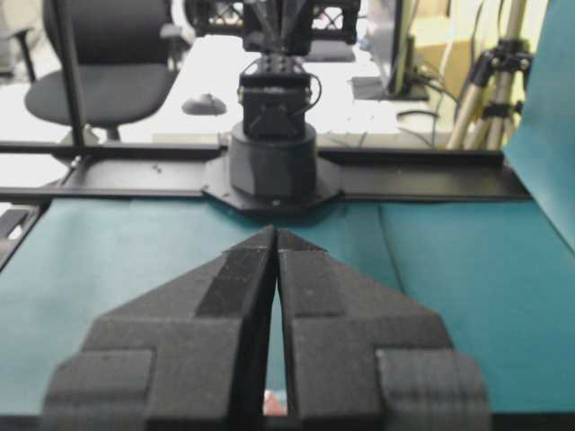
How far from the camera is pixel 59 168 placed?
852 millimetres

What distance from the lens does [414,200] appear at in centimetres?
73.6

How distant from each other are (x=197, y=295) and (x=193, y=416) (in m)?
0.027

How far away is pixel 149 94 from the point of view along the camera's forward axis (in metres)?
1.821

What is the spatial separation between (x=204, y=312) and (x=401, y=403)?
1.35 inches

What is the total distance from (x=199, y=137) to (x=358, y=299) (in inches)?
39.50

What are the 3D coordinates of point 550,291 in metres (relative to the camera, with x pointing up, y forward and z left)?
(-0.067, 0.583, -0.266)

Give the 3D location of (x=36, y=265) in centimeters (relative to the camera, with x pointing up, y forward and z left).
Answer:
(-4.2, 59.3, 25.1)

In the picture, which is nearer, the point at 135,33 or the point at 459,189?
the point at 459,189

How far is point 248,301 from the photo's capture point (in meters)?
0.103

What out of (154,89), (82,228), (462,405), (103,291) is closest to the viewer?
(462,405)

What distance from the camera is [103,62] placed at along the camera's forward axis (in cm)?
197.1

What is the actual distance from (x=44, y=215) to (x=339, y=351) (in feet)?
2.159

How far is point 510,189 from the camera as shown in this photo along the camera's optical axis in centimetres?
77.3

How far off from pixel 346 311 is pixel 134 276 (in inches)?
20.35

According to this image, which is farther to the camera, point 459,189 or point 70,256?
point 459,189

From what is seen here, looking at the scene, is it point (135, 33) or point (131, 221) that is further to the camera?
point (135, 33)

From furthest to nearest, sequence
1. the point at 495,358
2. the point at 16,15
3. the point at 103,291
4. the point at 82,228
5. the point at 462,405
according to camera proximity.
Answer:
the point at 16,15 → the point at 82,228 → the point at 103,291 → the point at 495,358 → the point at 462,405

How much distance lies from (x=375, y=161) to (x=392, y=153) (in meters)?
0.025

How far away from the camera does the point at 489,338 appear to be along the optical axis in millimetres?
518

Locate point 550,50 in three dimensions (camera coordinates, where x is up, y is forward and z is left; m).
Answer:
(0.199, 0.668, -0.305)

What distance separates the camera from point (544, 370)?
487mm

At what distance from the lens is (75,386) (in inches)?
3.06
